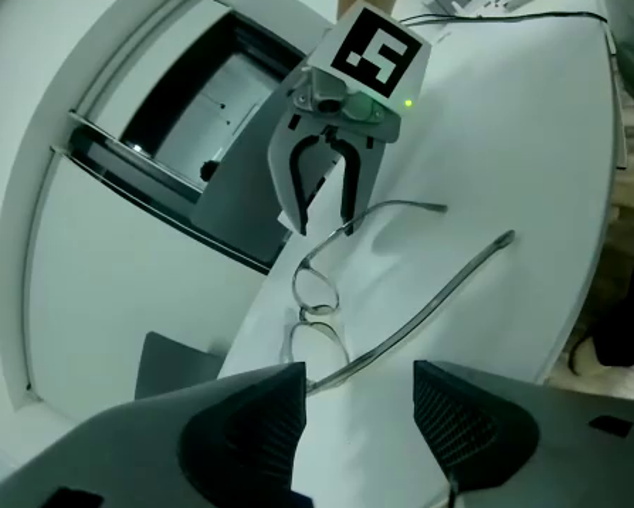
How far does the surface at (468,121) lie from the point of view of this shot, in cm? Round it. I'd estimate 18 cm.
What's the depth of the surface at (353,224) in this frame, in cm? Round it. Roughly 22 cm from the viewpoint.
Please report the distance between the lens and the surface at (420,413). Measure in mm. I'd estimate 78 mm.
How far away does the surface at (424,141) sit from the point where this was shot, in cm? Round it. 24 cm.
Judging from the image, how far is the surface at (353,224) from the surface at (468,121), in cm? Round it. roughly 18 cm
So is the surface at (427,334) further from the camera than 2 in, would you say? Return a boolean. true
